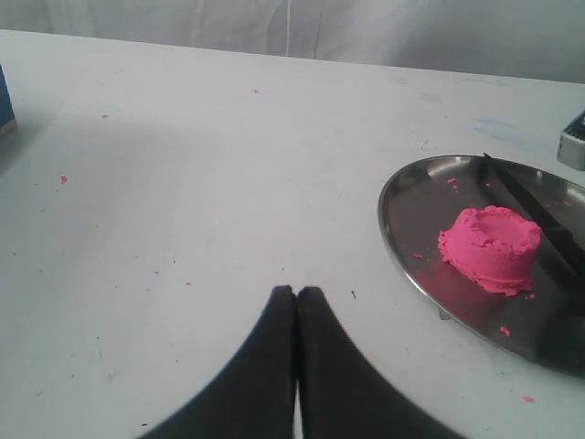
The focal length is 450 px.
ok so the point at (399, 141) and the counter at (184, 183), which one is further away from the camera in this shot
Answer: point at (399, 141)
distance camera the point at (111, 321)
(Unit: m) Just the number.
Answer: 0.283
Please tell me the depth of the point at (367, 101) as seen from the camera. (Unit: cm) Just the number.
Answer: 60.7
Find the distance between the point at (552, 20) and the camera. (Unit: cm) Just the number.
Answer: 76.7
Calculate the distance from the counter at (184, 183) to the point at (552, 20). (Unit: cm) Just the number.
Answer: 70.8
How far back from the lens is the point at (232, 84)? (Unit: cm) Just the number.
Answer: 60.1
